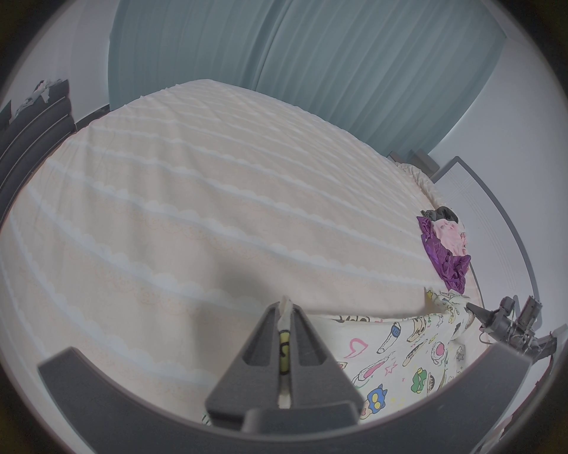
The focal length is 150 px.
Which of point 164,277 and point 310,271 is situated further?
point 310,271

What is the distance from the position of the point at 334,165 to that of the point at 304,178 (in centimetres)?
16.4

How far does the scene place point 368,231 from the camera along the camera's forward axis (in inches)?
11.69

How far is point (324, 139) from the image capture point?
53.2 cm

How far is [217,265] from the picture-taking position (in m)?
0.153

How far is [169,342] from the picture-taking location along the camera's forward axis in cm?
9.6

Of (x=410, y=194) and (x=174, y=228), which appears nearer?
(x=174, y=228)

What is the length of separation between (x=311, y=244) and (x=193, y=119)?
41.4cm

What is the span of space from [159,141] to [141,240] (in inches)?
8.58

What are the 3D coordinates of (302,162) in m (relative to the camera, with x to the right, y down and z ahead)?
(0.045, -0.156, 0.351)

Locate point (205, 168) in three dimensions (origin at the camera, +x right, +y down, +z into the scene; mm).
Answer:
(-127, -95, 225)

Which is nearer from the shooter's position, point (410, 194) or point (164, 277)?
point (164, 277)

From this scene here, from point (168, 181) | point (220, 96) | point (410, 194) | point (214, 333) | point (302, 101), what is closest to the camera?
point (214, 333)

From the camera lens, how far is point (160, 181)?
0.180 meters

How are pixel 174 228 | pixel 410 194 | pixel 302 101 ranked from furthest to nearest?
pixel 302 101 → pixel 410 194 → pixel 174 228

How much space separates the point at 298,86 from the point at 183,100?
891mm

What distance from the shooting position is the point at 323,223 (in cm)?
25.4

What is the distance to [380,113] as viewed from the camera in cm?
94.2

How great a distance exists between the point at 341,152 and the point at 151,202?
594 millimetres

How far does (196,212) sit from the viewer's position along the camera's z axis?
17.8 cm

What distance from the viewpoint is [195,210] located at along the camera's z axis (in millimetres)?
179

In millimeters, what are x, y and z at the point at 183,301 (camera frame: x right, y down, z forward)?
(-94, 70, 121)

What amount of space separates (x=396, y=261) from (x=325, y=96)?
1.219m
